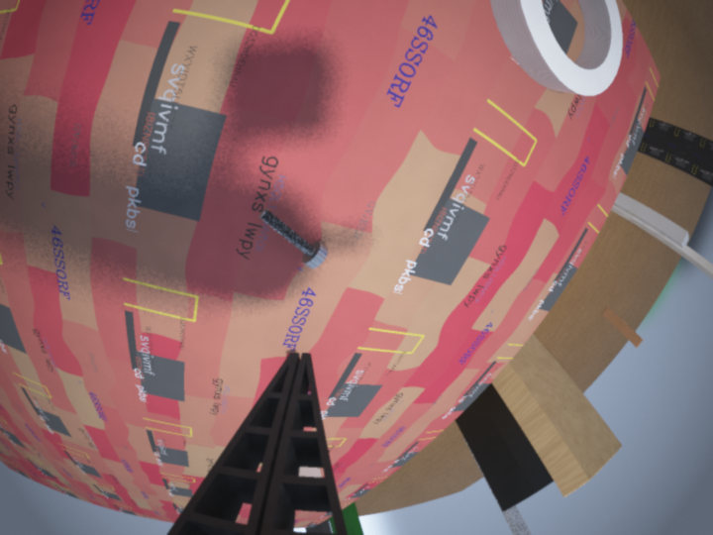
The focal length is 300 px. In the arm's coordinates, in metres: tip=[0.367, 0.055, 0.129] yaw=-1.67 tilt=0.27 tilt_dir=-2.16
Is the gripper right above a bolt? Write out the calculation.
Bolt: pixel (311, 252)
Where the gripper would land: (287, 244)
Gap right in the picture ≈ 0.012 m
Gap up in the picture ≈ -0.002 m
Picture right, in the arm's axes = (cos(yaw), sin(yaw)) = (cos(-1.67), sin(-1.67)) = (-0.099, -0.995)
Picture up, in the arm's axes = (-sin(yaw), cos(yaw)) = (0.995, -0.099)
Move = gap right × picture right + gap up × picture up = 0.012 × (-0.099, -0.995) + (-0.002) × (0.995, -0.099) = (-0.003, -0.012) m
Goal = tip + move = (0.367, 0.055) + (-0.003, -0.012) = (0.364, 0.043) m
Distance to move = √((-0.003)² + (-0.012)²) = 0.012 m
Lined up (within 0.02 m)? 0.012 < 0.02, so yes
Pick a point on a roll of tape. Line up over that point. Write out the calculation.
Roll of tape: pixel (548, 56)
Where the gripper would land: (287, 244)
Gap right in the picture ≈ 0.136 m
Gap up in the picture ≈ 0.112 m
Picture right, in the arm's axes = (cos(yaw), sin(yaw)) = (cos(-1.67), sin(-1.67)) = (-0.099, -0.995)
Picture up, in the arm's axes = (-sin(yaw), cos(yaw)) = (0.995, -0.099)
Move = gap right × picture right + gap up × picture up = 0.136 × (-0.099, -0.995) + 0.112 × (0.995, -0.099) = (0.098, -0.146) m
Goal = tip + move = (0.367, 0.055) + (0.098, -0.146) = (0.465, -0.091) m
Distance to move = √(0.098² + (-0.146)²) = 0.176 m
Lined up already (within 0.02 m)? 0.176 ≥ 0.02, so no
